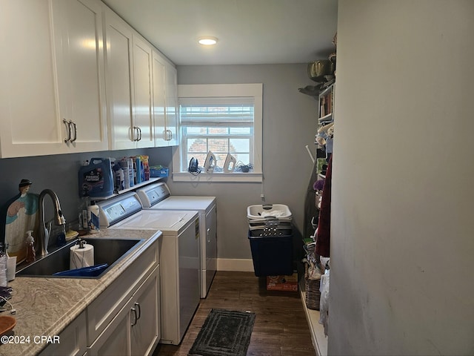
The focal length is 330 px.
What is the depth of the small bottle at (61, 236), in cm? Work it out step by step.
Edges: (60, 225), (61, 246)
Actual size ≈ 12.4 cm
Apparent size = √((61 − 60)² + (246 − 225)²) = 21 px
Depth = focal length × actual size ÷ apparent size = 330 × 12.4 ÷ 21 = 194.9 cm
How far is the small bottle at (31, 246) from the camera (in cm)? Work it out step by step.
Edges: (30, 230), (30, 262)
Actual size ≈ 16.2 cm
Apparent size = 262 − 230 = 32 px
Depth = focal length × actual size ÷ apparent size = 330 × 16.2 ÷ 32 = 167.1 cm
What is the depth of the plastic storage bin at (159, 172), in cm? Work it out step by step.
Edges: (149, 171), (169, 171)
Actual size ≈ 20.5 cm
Apparent size = 169 − 149 = 20 px
Depth = focal length × actual size ÷ apparent size = 330 × 20.5 ÷ 20 = 338.2 cm
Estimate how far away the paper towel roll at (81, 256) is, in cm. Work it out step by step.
Edges: (78, 244), (78, 268)
Actual size ≈ 13.4 cm
Apparent size = 268 − 244 = 24 px
Depth = focal length × actual size ÷ apparent size = 330 × 13.4 ÷ 24 = 184.2 cm
